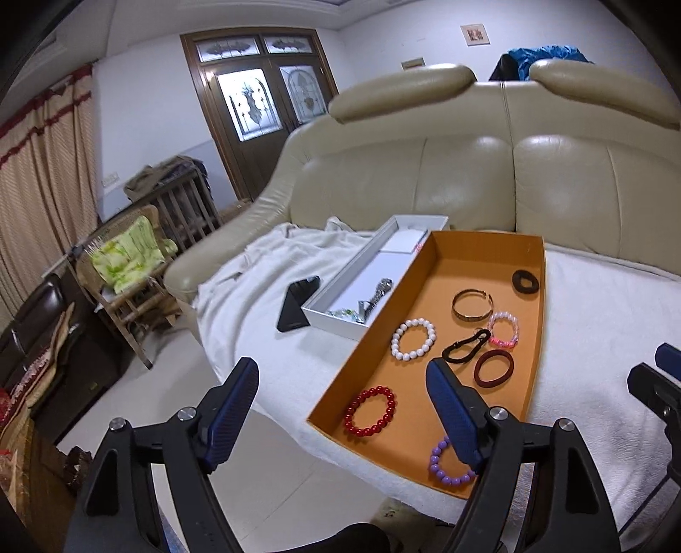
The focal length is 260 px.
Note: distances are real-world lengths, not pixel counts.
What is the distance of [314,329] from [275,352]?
7.8 cm

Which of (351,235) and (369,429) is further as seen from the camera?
(351,235)

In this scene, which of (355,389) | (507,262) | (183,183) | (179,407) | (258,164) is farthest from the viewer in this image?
(258,164)

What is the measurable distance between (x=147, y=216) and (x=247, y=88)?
227.4cm

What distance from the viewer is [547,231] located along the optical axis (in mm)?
401

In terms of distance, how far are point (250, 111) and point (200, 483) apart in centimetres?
341.3

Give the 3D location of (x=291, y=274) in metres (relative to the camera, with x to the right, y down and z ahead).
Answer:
(-0.108, -0.039, 0.579)

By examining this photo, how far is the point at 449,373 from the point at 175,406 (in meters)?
1.22

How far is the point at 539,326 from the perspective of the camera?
0.815 feet

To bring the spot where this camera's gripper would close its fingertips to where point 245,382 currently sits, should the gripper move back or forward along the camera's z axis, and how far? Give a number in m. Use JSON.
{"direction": "back", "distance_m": 0.034}

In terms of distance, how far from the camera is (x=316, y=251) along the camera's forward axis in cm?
63.0

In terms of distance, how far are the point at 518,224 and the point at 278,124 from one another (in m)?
3.27

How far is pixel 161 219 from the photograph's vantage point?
1506mm

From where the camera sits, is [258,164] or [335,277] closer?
[335,277]

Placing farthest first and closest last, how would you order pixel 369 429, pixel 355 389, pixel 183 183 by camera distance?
pixel 183 183
pixel 355 389
pixel 369 429

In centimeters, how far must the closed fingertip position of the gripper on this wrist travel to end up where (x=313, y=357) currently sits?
26.2

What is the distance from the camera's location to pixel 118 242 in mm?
1174

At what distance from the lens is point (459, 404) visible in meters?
0.08

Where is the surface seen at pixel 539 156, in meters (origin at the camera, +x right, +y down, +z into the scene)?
(0.438, -0.298, 0.392)

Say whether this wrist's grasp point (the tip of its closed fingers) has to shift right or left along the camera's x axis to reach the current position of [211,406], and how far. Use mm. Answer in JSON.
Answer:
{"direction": "left", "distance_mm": 45}

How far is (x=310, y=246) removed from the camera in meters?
0.64

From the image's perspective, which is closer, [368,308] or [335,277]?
[368,308]

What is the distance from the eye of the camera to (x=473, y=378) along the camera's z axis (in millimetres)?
258

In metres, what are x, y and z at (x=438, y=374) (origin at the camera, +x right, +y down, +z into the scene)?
(0.041, 0.035, 0.101)

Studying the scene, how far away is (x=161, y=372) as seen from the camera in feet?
3.65

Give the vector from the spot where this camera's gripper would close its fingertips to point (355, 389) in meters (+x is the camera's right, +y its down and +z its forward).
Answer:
(0.018, 0.081, 0.167)

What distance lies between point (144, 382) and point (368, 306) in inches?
54.55
